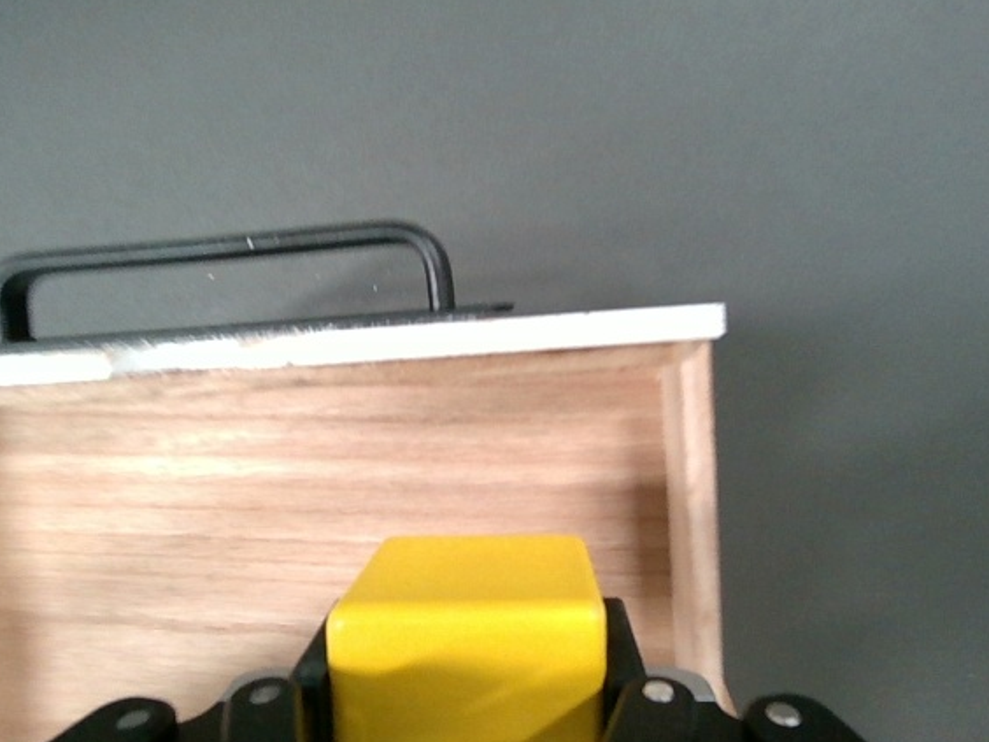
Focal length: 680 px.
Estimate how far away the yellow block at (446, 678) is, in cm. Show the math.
Physical size ~ 5.0 cm
Opposite edges: (332, 678), (602, 678)
Size in the image = 602 - 332 = 270 px
Distance = focal length * physical size / size in the image = 680 * 5.0 / 270 = 12.6 cm
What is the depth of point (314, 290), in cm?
37.3
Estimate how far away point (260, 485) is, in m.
0.270
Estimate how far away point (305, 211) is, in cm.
36.6
